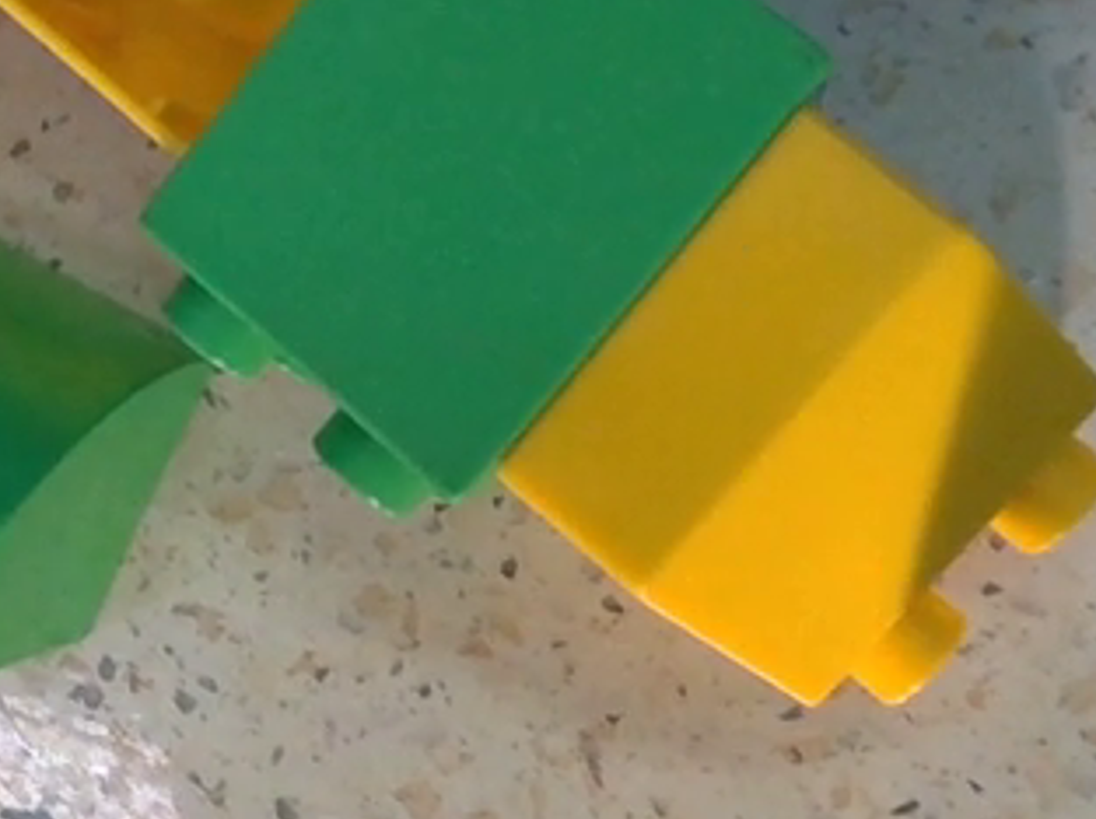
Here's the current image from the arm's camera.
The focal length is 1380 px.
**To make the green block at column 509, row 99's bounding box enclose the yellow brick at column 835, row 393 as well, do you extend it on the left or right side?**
right

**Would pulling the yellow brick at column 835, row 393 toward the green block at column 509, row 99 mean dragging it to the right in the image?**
no

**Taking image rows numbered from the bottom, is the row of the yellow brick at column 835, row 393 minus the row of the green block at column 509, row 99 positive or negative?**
negative

